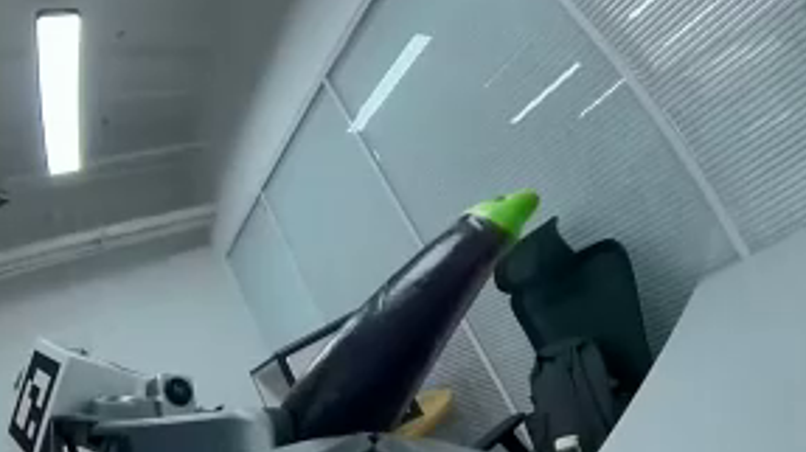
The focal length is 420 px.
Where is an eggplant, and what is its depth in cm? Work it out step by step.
Pixel: (405, 313)
Edges: (376, 291), (443, 350)
Size in the image = sqrt((443 - 376)^2 + (350 - 291)^2) = 89 px
Real size ≈ 3.4 cm
Distance from the camera = focal length * real size / size in the image = 420 * 3.4 / 89 = 16.0 cm
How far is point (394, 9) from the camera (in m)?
1.75
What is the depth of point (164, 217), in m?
3.44
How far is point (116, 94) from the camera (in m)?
2.92
